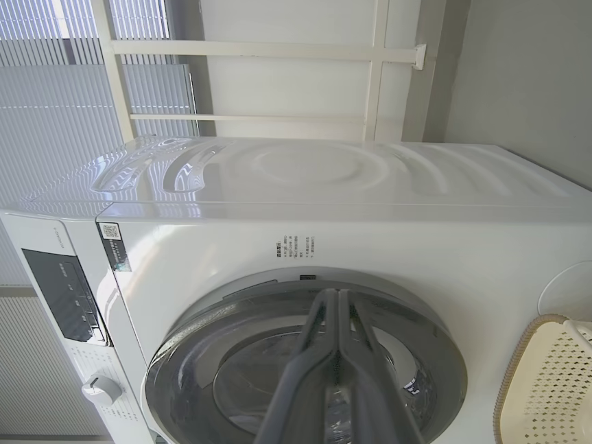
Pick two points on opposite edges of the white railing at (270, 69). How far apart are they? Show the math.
True size ≈ 82.8 cm
Endpoints: (106, 69), (382, 69)
Size in the image = 382 - 106 = 276 px
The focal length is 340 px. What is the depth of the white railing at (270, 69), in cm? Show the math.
Depth = focal length * true size / size in the image = 340 * 82.8 / 276 = 102.0 cm
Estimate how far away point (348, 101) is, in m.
1.106
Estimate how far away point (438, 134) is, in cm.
103.5
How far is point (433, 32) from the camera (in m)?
0.961
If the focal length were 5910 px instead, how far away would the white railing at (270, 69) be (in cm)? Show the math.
Depth = focal length * true size / size in the image = 5910 * 82.8 / 276 = 1773.0 cm
